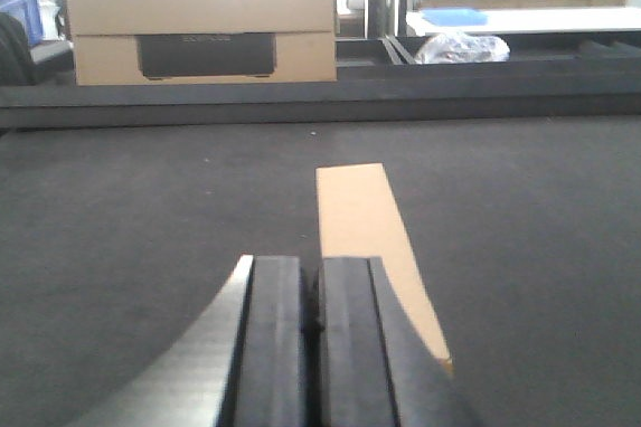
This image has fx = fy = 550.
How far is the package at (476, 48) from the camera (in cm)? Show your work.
Physical size ≈ 26.3 cm
Edges: (421, 48), (508, 48)
Size in pixels = 508 − 421 = 87 px
Depth = focal length × physical size / size in pixels = 550 × 26.3 / 87 = 166.3 cm
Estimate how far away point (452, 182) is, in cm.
77.3
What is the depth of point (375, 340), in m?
0.087
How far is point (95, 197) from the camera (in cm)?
75.9
